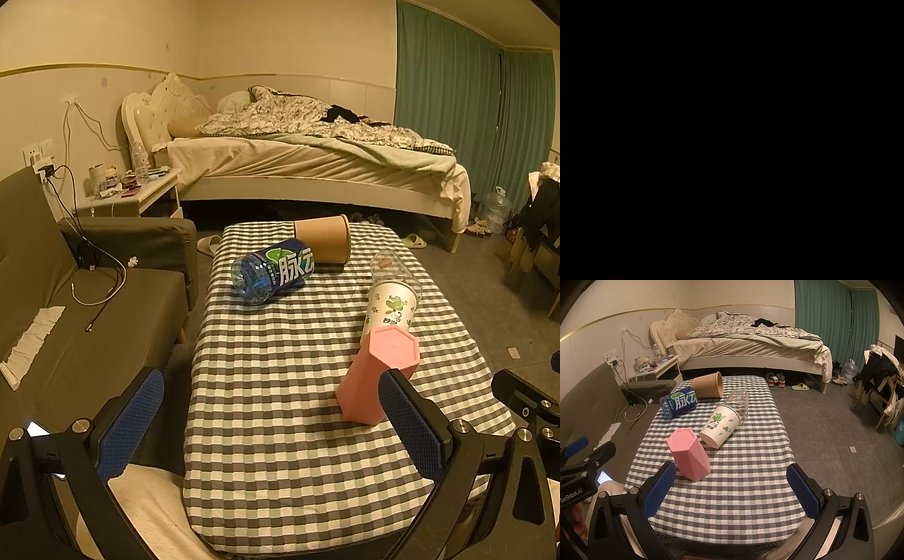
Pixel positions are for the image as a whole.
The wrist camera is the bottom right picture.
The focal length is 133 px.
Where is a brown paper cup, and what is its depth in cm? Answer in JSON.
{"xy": [708, 387], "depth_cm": 40.2}
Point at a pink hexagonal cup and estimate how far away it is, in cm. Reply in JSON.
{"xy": [689, 454], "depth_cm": 19.6}
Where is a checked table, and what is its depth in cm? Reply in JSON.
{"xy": [743, 484], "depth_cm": 23.7}
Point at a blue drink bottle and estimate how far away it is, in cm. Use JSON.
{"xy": [679, 403], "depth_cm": 36.6}
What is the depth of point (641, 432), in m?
0.640
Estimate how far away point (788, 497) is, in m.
0.206
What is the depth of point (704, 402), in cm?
43.6
